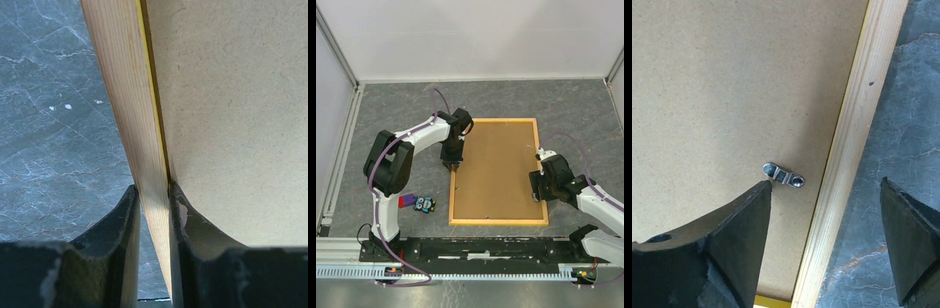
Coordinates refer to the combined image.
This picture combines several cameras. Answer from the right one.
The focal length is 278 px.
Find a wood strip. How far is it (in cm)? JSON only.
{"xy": [859, 122], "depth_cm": 13.4}
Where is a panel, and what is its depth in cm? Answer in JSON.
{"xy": [686, 95], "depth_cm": 14.5}
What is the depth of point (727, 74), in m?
0.141
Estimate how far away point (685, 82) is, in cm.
14.3
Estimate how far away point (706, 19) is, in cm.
13.3
